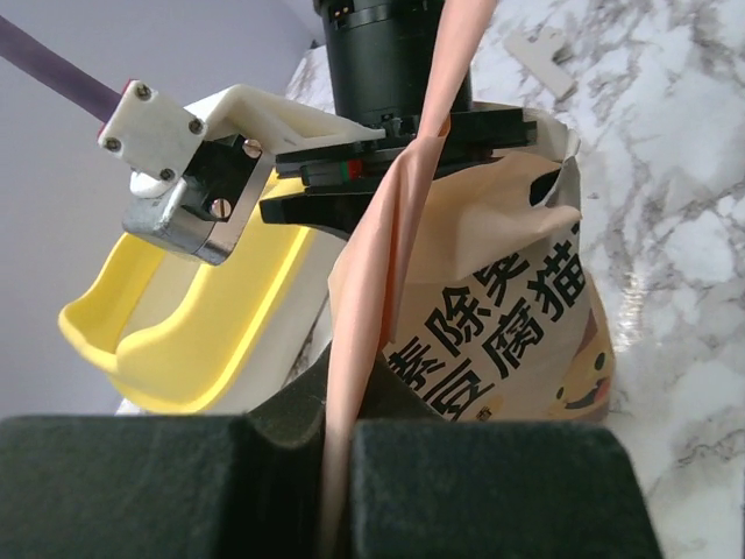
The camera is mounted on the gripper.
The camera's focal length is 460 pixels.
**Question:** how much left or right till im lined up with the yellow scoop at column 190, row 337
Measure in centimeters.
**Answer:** Should be 15.3 centimeters left.

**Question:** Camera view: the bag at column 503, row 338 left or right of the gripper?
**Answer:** Right for the bag at column 503, row 338.

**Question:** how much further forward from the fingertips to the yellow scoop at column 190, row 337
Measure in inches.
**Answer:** Approximately 5.4 inches.

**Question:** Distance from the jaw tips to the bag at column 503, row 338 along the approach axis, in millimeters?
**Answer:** Approx. 13 millimeters.

